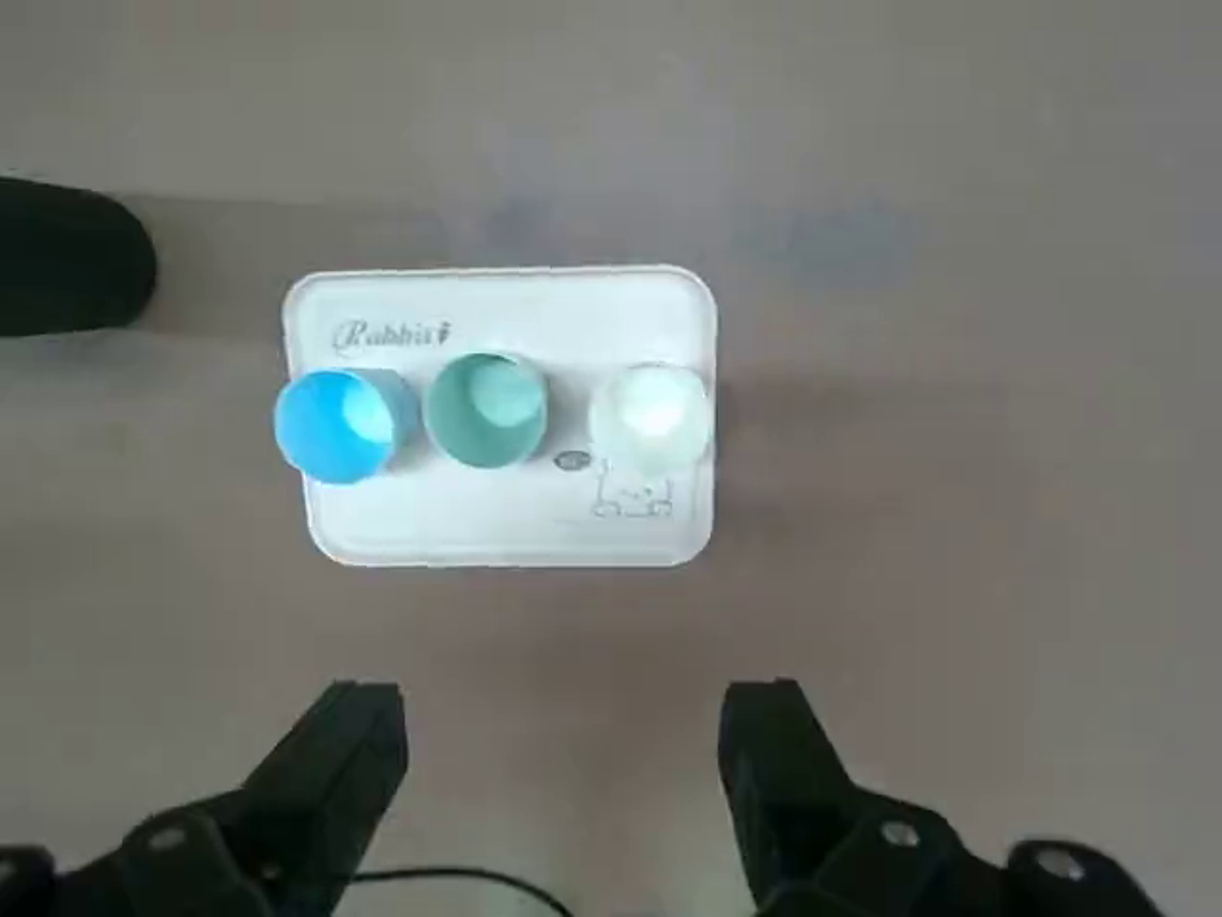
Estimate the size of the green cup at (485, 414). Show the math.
True size ~ 8.2 cm
Endpoints: (485, 354), (485, 467)
Size in the image = 467 - 354 = 113 px
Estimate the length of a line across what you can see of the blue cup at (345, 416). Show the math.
True size ~ 7.8 cm
Endpoints: (345, 369), (345, 484)
Size in the image = 484 - 369 = 115 px
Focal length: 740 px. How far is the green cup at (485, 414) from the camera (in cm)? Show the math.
Distance from the camera = focal length * true size / size in the image = 740 * 8.2 / 113 = 53.7 cm
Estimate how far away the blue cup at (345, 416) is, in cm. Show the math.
Distance from the camera = focal length * true size / size in the image = 740 * 7.8 / 115 = 50.2 cm
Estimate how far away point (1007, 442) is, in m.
0.546
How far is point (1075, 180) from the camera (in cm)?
50.0
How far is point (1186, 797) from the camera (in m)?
0.616
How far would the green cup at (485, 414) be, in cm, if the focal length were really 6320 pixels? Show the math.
Distance from the camera = focal length * true size / size in the image = 6320 * 8.2 / 113 = 458.6 cm
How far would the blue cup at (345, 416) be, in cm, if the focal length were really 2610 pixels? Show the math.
Distance from the camera = focal length * true size / size in the image = 2610 * 7.8 / 115 = 177.0 cm
